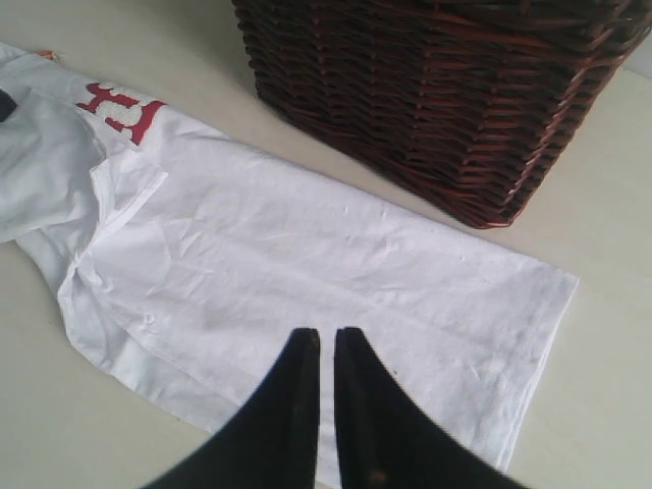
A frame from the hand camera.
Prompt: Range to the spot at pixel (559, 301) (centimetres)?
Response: 39.9 centimeters

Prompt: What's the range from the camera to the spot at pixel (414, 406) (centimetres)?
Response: 8.1 centimeters

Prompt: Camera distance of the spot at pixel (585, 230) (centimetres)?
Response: 42.3 centimeters

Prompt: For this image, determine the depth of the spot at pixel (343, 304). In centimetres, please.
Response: 40.9 centimeters

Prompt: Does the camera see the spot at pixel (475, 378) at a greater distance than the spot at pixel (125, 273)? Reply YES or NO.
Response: NO

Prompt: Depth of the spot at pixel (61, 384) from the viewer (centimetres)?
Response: 40.5 centimeters

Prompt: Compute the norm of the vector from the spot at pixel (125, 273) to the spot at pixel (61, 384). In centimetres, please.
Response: 9.9 centimeters

